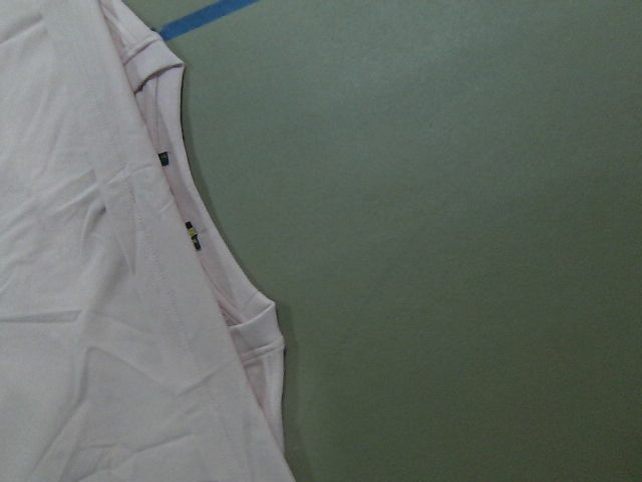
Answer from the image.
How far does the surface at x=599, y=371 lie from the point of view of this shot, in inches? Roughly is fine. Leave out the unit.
9
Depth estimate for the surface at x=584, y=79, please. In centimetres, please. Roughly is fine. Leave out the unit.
24
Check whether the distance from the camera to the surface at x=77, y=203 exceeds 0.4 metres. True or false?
False
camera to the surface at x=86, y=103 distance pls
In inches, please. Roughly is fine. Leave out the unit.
11
